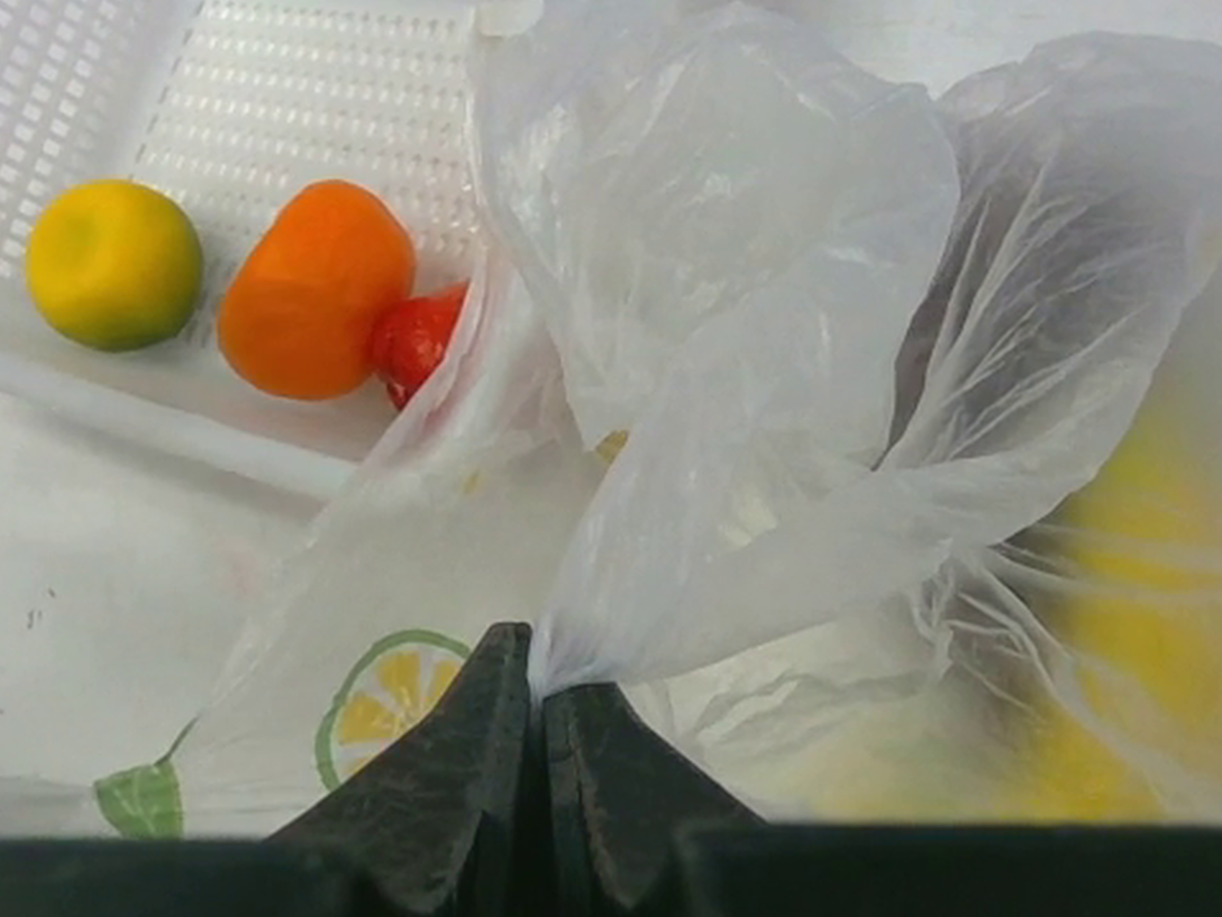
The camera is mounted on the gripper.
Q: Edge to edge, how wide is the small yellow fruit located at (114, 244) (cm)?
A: around 7.2 cm
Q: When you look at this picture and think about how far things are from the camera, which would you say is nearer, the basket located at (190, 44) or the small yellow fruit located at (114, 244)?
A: the small yellow fruit
